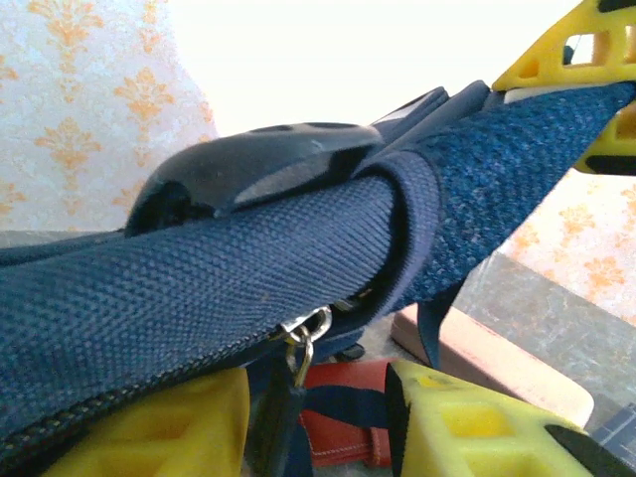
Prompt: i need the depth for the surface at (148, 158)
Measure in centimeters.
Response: 45.5 centimeters

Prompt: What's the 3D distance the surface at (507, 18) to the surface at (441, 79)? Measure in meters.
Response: 0.140 meters

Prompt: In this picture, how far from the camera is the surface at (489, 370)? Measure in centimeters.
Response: 31.2 centimeters

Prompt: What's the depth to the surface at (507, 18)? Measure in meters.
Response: 0.591 meters

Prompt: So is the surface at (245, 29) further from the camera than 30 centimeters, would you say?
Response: yes

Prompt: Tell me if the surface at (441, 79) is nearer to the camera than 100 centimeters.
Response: yes

